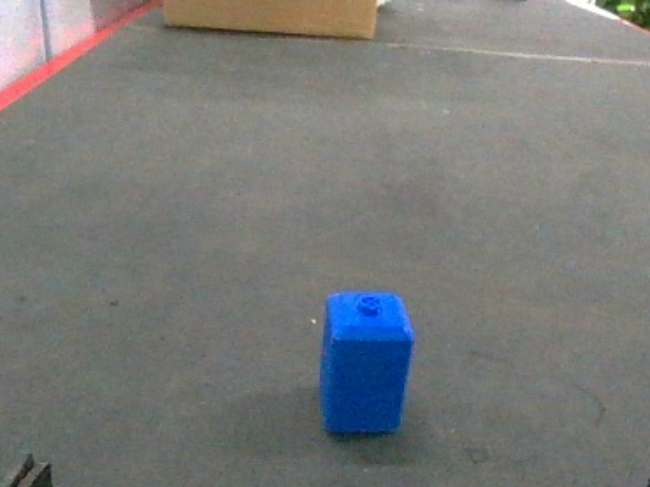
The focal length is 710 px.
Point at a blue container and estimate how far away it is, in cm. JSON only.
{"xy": [368, 331], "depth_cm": 39.0}
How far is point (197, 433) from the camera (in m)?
0.419
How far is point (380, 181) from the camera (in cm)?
79.2
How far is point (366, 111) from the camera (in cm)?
103.7
